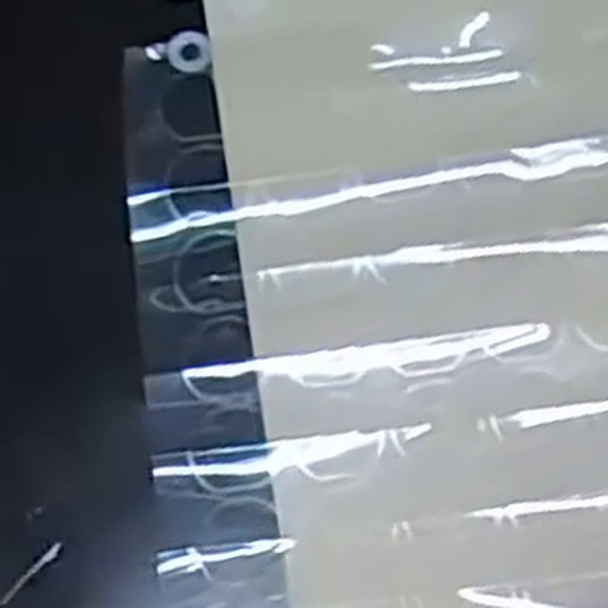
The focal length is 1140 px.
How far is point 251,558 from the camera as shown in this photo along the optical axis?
31.8 cm

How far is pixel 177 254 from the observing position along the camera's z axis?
349mm

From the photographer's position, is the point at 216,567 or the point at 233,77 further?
the point at 233,77

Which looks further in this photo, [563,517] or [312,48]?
[312,48]

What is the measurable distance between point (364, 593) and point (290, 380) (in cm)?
6.5

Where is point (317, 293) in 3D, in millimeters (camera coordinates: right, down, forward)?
(4, -3, 345)

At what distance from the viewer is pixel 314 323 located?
1.123ft

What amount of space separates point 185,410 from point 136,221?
0.199 ft

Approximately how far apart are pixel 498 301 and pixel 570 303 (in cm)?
2.2

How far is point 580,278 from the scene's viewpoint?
1.128ft

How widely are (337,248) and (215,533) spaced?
9.3cm

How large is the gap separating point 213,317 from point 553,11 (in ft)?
0.485

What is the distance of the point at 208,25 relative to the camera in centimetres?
37.7

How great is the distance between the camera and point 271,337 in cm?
34.1

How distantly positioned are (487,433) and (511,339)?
1.17 inches

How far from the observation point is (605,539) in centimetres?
30.9

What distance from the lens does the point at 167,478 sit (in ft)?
1.073

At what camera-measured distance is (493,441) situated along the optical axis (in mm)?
325

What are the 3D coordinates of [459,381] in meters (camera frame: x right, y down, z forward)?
(0.045, 0.023, 0.331)

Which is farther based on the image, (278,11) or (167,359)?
(278,11)

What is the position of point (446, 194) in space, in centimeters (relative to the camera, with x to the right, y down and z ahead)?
(4.4, -3.4, 35.0)
